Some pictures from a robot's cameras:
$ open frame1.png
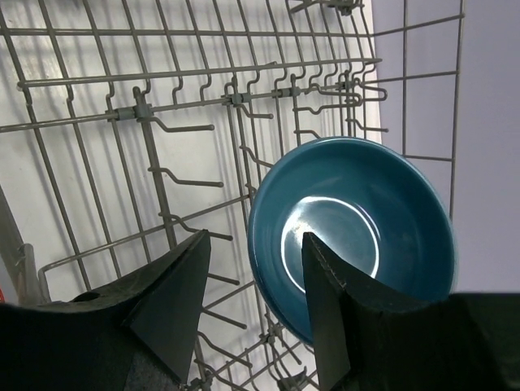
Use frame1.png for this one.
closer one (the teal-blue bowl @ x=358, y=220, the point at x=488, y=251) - the teal-blue bowl @ x=358, y=220
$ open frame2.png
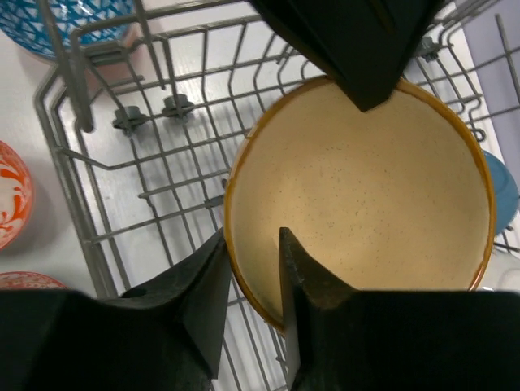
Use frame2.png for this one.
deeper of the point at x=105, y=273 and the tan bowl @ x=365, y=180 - the point at x=105, y=273
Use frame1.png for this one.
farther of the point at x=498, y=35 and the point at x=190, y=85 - the point at x=498, y=35
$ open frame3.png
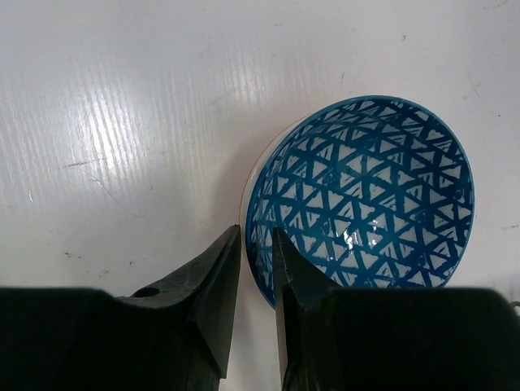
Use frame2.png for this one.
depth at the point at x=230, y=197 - 0.119 meters
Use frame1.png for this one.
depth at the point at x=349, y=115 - 0.470 meters
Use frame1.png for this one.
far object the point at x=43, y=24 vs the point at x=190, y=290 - the point at x=43, y=24
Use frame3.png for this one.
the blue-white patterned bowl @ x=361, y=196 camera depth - 0.209 meters
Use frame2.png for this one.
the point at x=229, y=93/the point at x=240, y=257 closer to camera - the point at x=240, y=257
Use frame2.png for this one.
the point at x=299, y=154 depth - 0.142 meters
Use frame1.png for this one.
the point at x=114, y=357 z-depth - 0.060 meters
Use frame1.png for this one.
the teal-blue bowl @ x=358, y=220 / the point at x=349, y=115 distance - 0.303 meters
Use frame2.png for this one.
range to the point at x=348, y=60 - 0.108 meters
